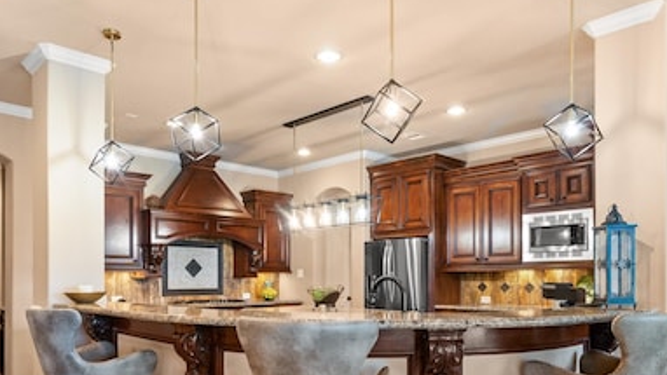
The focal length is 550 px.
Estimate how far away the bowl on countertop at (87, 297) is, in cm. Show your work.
Edges: (63, 293), (105, 293)
Physical size ≈ 28.5 cm
Size in pixels = 105 - 63 = 42 px
Depth = focal length * physical size / size in pixels = 550 * 28.5 / 42 = 373.2 cm
